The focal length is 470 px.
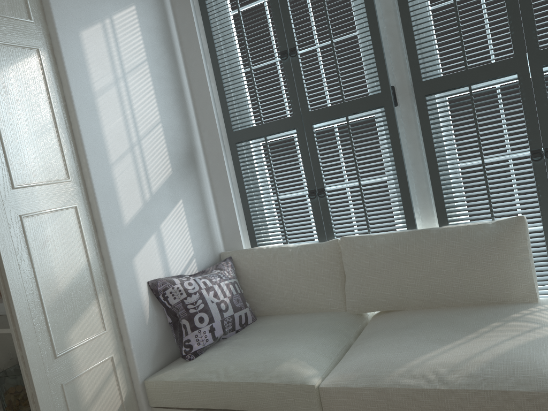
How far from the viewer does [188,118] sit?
2.48m

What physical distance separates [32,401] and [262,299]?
1079 millimetres

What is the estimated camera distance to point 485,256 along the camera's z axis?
6.11ft

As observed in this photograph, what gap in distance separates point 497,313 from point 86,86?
71.7 inches

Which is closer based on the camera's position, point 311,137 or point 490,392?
point 490,392

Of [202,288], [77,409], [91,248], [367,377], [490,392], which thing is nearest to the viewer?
[490,392]

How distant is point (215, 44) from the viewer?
2.41 m

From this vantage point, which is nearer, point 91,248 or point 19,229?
point 19,229

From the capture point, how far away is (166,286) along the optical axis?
2.08 meters

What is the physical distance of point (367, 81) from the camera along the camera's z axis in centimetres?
216

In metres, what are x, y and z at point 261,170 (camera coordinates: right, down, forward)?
(-0.06, -0.18, 2.51)

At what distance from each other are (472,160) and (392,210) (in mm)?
396

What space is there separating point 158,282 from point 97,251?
0.32 meters

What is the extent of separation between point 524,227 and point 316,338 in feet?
3.02

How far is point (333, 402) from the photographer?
155cm

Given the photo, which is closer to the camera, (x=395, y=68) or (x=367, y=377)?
(x=367, y=377)

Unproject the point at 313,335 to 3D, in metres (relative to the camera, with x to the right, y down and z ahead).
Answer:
(0.16, 0.53, 1.93)

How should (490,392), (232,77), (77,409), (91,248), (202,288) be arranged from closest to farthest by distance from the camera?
(490,392)
(77,409)
(91,248)
(202,288)
(232,77)

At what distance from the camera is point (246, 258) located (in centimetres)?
243

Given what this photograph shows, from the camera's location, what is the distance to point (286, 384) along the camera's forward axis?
1.64 m

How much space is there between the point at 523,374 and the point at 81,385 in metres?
1.48

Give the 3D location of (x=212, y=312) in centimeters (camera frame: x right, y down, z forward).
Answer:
(-27, 47, 209)

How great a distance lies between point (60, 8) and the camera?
6.12ft
